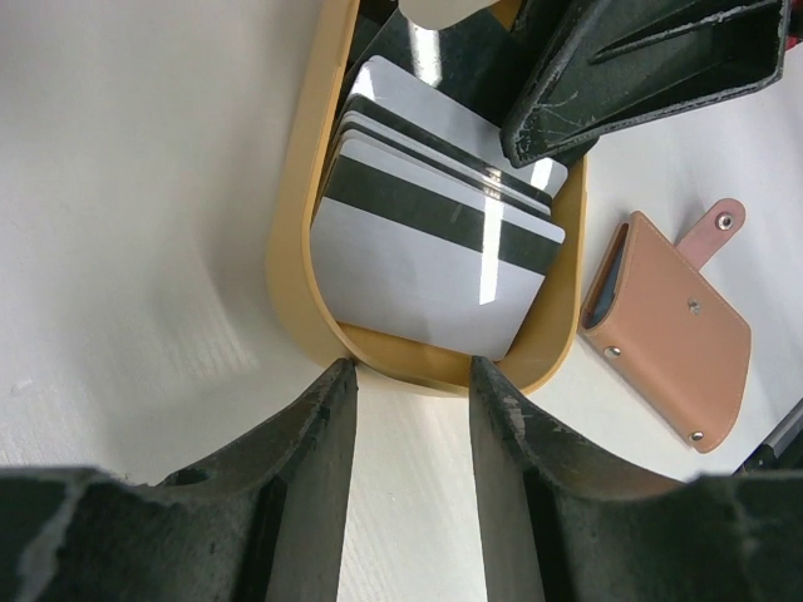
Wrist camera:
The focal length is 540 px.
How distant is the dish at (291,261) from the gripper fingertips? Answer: 4 centimetres
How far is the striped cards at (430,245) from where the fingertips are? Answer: 4 centimetres
